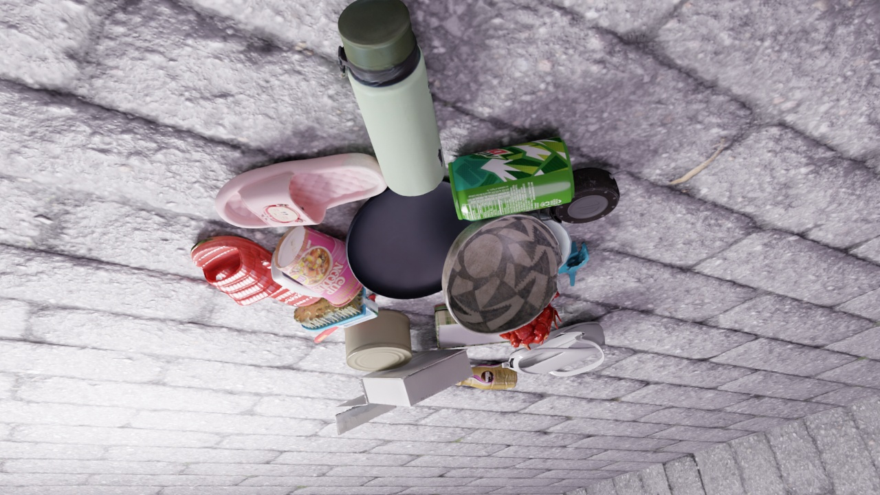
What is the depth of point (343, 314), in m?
1.056
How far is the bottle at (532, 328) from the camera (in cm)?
110.0
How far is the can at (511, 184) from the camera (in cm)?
78.3
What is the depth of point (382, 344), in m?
1.155
